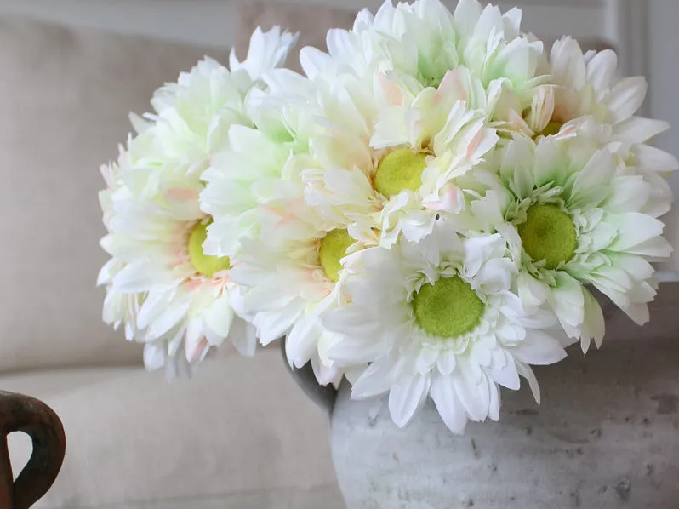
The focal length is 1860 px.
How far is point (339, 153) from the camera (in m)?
0.95
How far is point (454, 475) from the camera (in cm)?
102.1
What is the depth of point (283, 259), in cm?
95.9
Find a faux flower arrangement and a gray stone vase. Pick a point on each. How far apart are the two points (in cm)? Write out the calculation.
Faux flower arrangement: at (390, 206), depth ≈ 93.0 cm
Gray stone vase: at (565, 475), depth ≈ 101.7 cm
Gap in the image plane ≈ 16.7 cm
Depth gap = 101.7 − 93.0 = 8.7 cm
Distance = √(gap in the image plane² + depth gap²) = √(16.7² + 8.7²) = 18.8 cm
